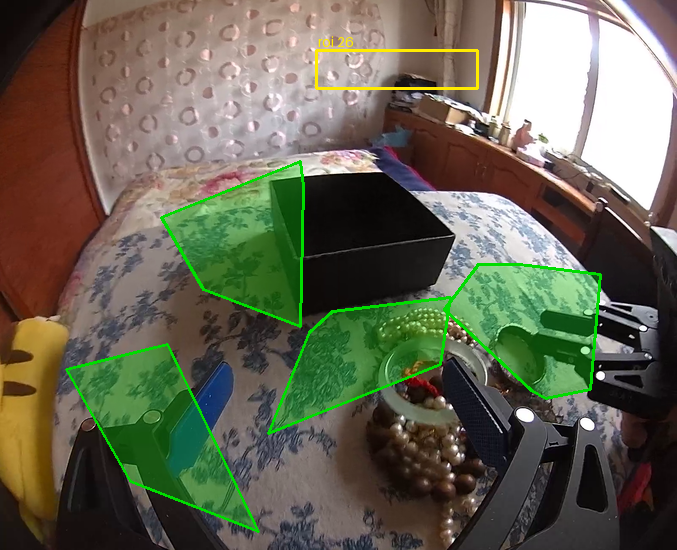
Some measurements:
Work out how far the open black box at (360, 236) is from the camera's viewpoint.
As far as I can tell, the open black box at (360, 236) is 0.262 m from the camera.

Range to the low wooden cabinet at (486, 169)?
The low wooden cabinet at (486, 169) lies at roughly 1.224 m from the camera.

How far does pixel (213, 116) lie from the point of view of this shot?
Along the camera's viewing axis, pixel (213, 116) is 1.436 m out.

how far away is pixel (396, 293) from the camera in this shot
Looking through the camera, pixel (396, 293) is about 0.212 m away.

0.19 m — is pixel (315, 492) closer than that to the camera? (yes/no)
yes

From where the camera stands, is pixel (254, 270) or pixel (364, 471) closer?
Comparing how far pixel (254, 270) and pixel (364, 471) are from the camera, the nearer is pixel (364, 471).

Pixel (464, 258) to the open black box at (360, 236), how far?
Pixel (464, 258) and the open black box at (360, 236) sit about 0.119 m from each other.

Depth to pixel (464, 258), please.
The distance between the lens and pixel (464, 258) is 0.263 m.

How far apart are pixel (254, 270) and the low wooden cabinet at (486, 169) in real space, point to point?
Taking depth into account, pixel (254, 270) and the low wooden cabinet at (486, 169) are 1.527 m apart.

